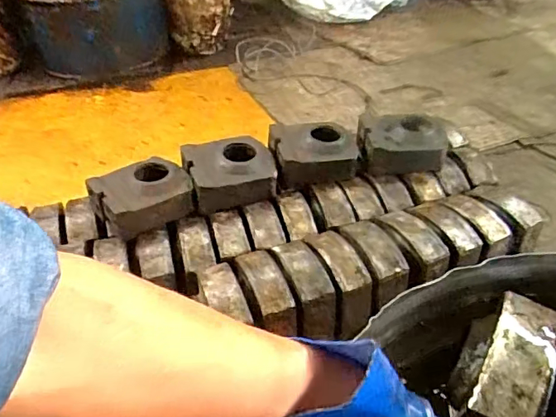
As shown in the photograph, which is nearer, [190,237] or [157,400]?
[157,400]

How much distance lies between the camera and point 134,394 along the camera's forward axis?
28.5 centimetres

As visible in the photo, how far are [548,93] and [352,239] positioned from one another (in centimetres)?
131.8

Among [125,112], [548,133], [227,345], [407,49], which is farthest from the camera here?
[407,49]

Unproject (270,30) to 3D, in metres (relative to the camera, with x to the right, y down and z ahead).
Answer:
(-0.038, -0.956, 2.667)

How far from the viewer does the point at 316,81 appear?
2165 mm

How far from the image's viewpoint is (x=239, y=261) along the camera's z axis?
37.09 inches

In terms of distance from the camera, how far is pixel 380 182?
3.831 feet

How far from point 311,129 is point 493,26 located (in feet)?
6.30

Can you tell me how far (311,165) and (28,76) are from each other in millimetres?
1619

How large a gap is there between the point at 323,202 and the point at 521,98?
1.17 metres

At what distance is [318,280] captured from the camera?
90.5cm

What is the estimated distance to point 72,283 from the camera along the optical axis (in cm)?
27.7

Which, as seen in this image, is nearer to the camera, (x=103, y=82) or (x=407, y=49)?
(x=103, y=82)

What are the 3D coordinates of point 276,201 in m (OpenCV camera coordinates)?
(-0.003, -0.016, 1.098)

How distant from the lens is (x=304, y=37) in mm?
2458

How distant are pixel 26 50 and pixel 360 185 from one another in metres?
1.67

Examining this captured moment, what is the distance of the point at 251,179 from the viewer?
41.73 inches

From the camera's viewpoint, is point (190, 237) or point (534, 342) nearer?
point (534, 342)

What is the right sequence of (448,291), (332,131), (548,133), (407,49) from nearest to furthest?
(448,291) < (332,131) < (548,133) < (407,49)

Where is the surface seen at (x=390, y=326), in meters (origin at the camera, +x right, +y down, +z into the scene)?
(0.131, 0.136, 0.575)

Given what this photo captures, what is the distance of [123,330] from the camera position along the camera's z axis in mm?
279

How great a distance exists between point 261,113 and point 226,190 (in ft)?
2.90
